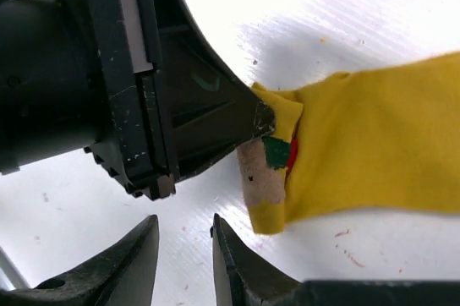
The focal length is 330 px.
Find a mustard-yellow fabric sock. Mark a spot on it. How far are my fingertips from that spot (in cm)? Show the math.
Where the fingertips would meet: pixel (184, 225), depth: about 14.9 cm
Mustard-yellow fabric sock: pixel (378, 134), depth: about 18.3 cm
Ahead = object depth - fingertip depth = 18.3 - 14.9 = 3.4 cm
Right of the fingertips: about 10.6 cm
Down from the fingertips: about -4.6 cm
Distance = sqrt(ahead^2 + right^2 + down^2) = sqrt(3.4^2 + 10.6^2 + (-4.6)^2) = 12.0 cm
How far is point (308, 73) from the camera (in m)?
0.207
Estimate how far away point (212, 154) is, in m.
0.163
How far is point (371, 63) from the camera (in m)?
0.191
